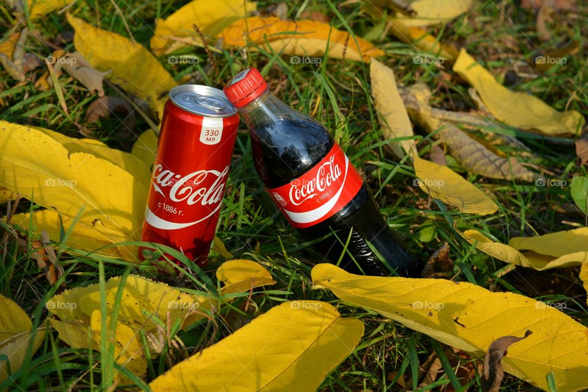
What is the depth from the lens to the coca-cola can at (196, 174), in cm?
74.4
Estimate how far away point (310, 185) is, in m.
0.760
